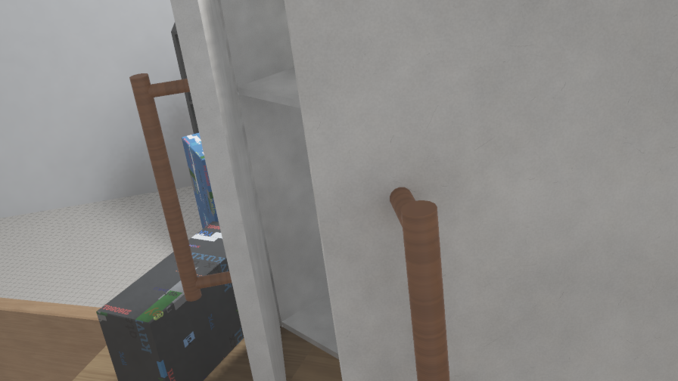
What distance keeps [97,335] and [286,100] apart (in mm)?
1326

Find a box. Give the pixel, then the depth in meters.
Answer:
(172, 323), 0.636 meters

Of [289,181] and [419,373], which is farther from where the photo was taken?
[289,181]

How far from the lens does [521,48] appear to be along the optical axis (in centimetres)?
22.9

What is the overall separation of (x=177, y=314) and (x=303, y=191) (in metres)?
0.177

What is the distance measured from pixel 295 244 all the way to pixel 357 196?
49.8 cm

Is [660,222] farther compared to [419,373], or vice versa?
[660,222]

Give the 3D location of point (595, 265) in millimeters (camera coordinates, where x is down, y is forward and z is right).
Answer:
(28, 267, 97)

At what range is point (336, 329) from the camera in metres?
0.263

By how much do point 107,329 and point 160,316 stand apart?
0.060m

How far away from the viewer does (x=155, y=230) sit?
9.447 feet

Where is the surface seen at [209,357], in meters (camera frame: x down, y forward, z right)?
(0.163, 0.690, -0.126)

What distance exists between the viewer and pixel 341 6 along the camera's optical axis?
0.216 metres

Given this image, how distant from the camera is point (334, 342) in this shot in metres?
0.703

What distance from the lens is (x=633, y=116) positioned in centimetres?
24.4

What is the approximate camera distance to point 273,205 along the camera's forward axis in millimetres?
702

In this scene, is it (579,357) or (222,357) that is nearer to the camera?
(579,357)

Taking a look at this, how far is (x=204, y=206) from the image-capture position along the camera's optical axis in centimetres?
82.0
